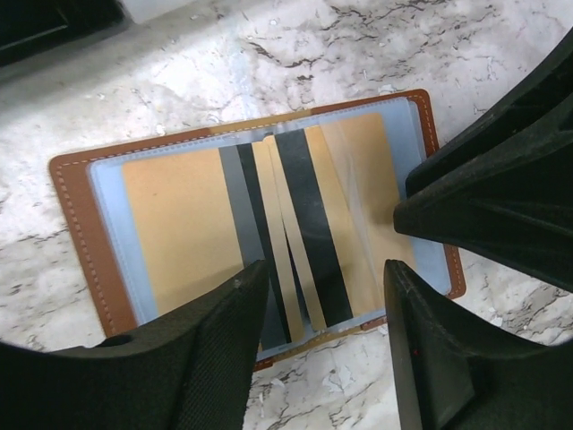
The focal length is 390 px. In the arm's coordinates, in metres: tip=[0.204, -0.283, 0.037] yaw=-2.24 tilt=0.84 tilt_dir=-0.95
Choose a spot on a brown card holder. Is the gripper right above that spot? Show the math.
Brown card holder: at (68, 166)
Going straight down, the gripper lands at: (314, 259)
Offset right in the picture: about -0.092 m
Offset up in the picture: about 0.039 m
Picture right, in the arm's axes = (cos(yaw), sin(yaw)) = (cos(-2.24), sin(-2.24)) = (-0.620, -0.784)
Picture up, in the arm's axes = (-sin(yaw), cos(yaw)) = (0.784, -0.620)
Move = offset right * picture right + offset up * picture up = -0.092 * (-0.620, -0.784) + 0.039 * (0.784, -0.620) = (0.088, 0.048) m
Target = tip + move = (0.204, -0.283) + (0.088, 0.048) = (0.292, -0.235) m
Length of the move = sqrt(0.088^2 + 0.048^2) = 0.100 m
Lined up (within 0.02 m)? 0.100 >= 0.02, so no
